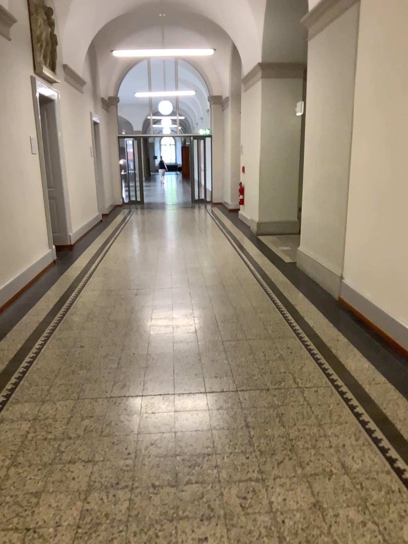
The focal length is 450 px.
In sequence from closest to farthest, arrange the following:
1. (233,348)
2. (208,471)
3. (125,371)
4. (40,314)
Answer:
1. (208,471)
2. (125,371)
3. (233,348)
4. (40,314)

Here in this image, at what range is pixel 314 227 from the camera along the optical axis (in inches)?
195

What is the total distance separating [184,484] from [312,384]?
47.9 inches

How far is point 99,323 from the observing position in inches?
161

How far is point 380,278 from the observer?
3.79 m

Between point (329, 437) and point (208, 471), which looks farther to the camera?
point (329, 437)

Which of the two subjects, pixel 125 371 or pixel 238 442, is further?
pixel 125 371

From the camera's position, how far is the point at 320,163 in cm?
468

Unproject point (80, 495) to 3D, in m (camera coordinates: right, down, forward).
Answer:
(-0.55, 1.00, 2.00)

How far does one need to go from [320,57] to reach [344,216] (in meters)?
1.64

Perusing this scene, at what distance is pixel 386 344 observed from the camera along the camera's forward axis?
356 centimetres

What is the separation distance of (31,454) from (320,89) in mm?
4162

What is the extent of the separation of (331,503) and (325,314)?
238 centimetres

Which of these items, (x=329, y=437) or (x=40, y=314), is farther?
(x=40, y=314)

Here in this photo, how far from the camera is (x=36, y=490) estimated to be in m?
2.03

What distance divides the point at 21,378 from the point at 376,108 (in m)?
3.40

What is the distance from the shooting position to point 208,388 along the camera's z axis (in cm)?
291

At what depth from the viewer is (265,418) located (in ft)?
8.42

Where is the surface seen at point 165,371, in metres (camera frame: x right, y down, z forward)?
(-0.27, 0.71, 3.14)

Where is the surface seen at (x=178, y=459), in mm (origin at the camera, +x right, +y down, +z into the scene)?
(-131, 937, 2229)

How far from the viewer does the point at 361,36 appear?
149 inches

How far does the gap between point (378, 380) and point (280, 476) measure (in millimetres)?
1226

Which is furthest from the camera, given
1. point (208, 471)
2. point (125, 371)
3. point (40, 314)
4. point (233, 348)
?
point (40, 314)
